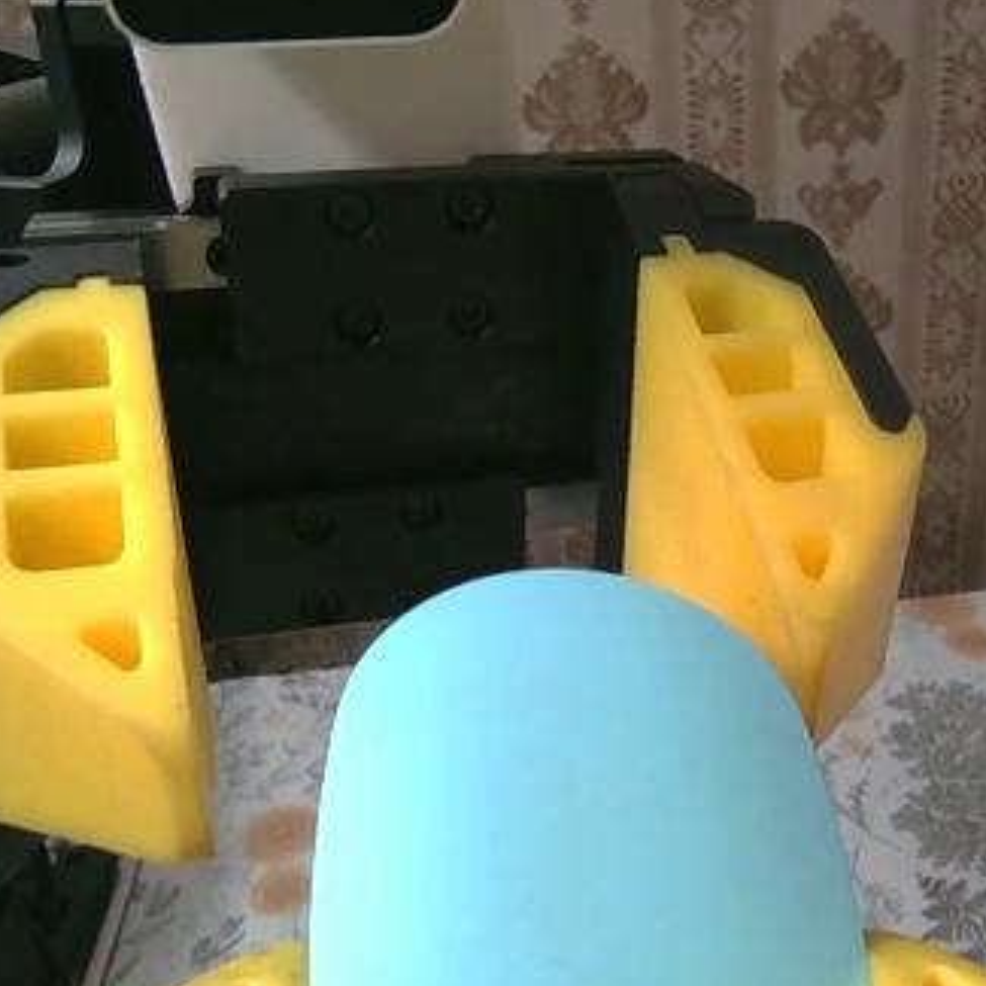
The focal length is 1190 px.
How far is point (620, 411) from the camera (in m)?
0.159
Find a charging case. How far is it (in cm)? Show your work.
Location: (590, 929)
Edge pixels: (310, 931), (863, 931)
Span in pixels = 863 − 310 = 553 px
True span ≈ 3.9 cm
Distance from the camera = focal length × true span ÷ span in pixels = 1190 × 3.9 ÷ 553 = 8.4 cm
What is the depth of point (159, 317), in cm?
15.9
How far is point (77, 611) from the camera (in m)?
0.108
